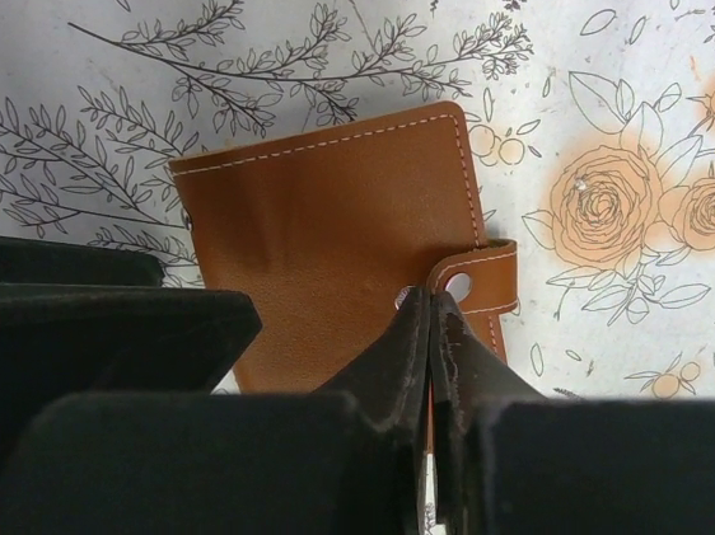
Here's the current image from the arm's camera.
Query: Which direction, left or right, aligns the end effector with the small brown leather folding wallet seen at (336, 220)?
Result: Left, judging by the image.
